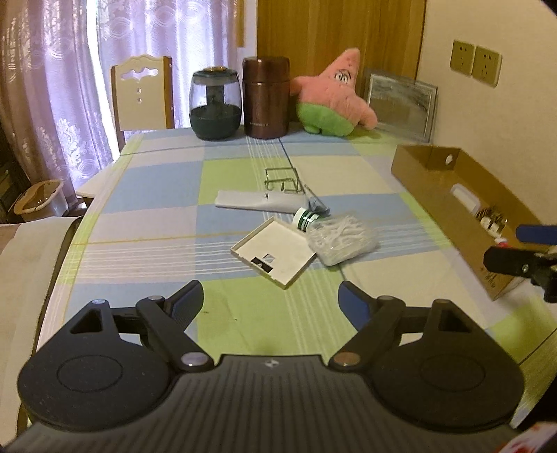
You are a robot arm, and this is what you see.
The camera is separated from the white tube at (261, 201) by 0.39 metres.
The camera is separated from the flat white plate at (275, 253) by 0.33 metres.
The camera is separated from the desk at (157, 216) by 0.37 metres.
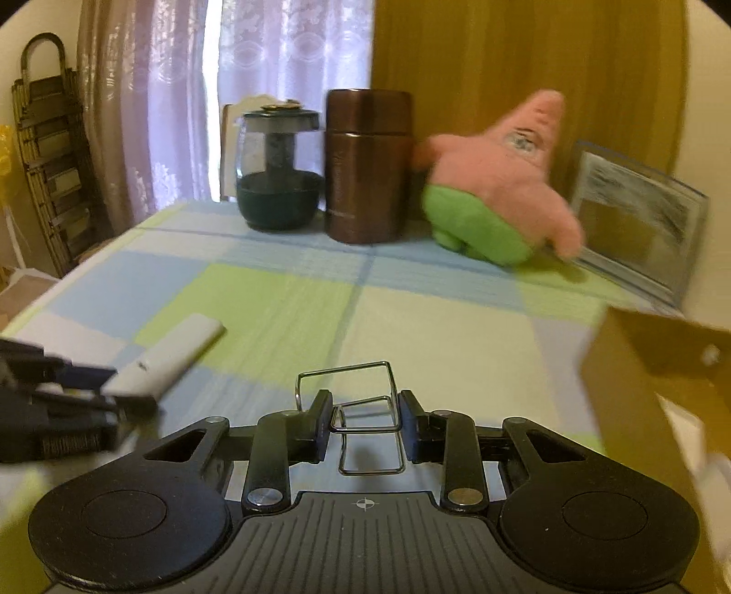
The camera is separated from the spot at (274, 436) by 0.08 metres.
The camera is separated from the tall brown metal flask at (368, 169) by 0.37 metres.
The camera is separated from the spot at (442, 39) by 0.34 metres.
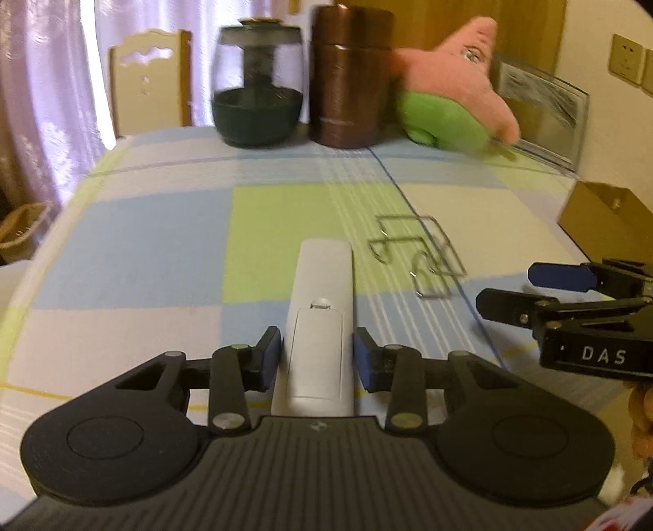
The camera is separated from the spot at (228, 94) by 0.33 metres.
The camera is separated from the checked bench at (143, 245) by 0.22 metres.
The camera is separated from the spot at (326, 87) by 0.34 metres.
